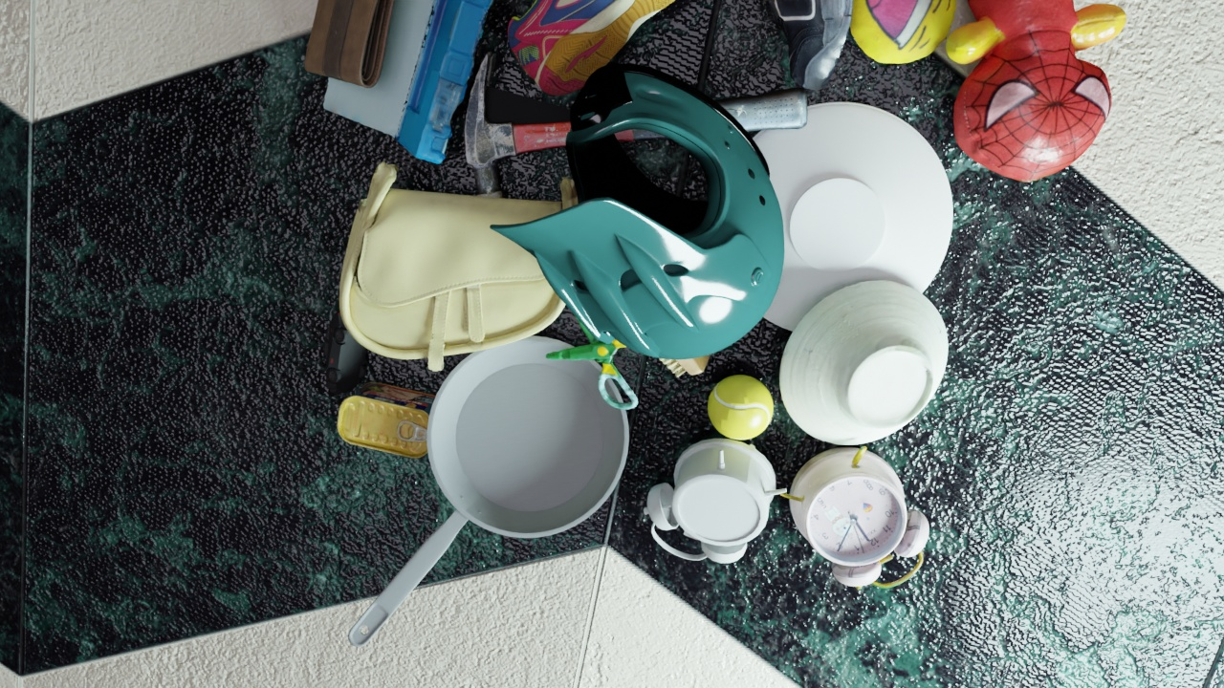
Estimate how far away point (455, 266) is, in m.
0.798
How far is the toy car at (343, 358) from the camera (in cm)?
91.5
